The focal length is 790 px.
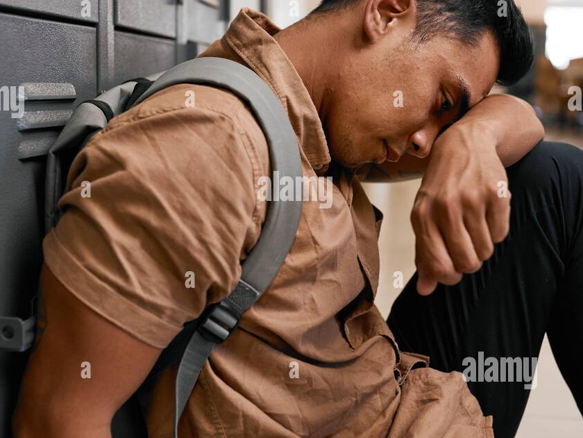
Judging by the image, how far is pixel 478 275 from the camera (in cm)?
105

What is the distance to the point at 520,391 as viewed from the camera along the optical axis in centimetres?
107

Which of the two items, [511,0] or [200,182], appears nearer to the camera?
[200,182]

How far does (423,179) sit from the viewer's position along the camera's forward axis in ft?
2.77

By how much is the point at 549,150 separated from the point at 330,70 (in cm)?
34

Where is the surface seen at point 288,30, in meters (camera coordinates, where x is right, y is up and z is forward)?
(0.00, 0.23, 0.96)

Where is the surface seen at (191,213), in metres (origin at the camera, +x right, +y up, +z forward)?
(-0.09, 0.01, 0.67)

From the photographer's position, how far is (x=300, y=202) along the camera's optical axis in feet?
2.51

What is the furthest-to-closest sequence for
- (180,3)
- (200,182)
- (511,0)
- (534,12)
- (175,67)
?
(534,12) > (180,3) > (511,0) > (175,67) > (200,182)

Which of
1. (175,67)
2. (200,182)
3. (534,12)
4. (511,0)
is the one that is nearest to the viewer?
(200,182)

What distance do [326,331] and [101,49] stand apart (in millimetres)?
485

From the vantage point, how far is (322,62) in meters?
0.93

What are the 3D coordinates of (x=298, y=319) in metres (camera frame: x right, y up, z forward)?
(0.01, -0.10, 0.81)

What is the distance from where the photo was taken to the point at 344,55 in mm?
916

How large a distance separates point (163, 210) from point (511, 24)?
0.54 meters

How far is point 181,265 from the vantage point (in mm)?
669

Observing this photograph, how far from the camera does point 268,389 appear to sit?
800mm

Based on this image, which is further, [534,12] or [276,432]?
[534,12]

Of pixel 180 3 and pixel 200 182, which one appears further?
pixel 180 3

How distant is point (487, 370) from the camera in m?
1.06

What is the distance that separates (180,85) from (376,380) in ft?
1.32

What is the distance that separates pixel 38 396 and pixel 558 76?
490 inches

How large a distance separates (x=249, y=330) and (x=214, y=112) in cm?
22
